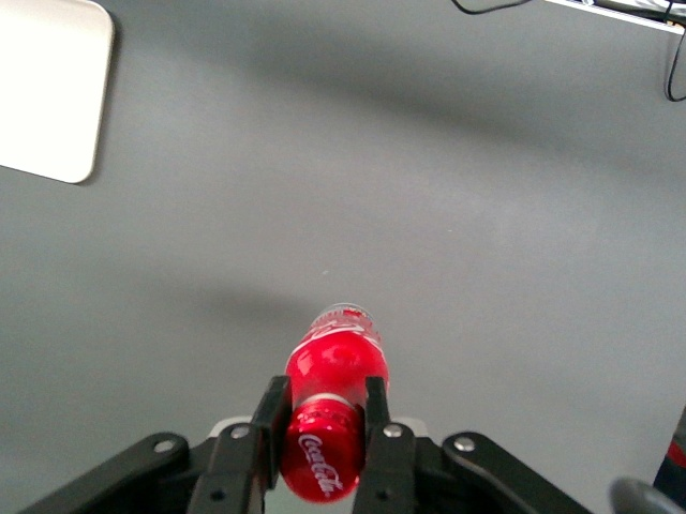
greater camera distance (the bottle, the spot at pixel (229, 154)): spot at pixel (229, 154)
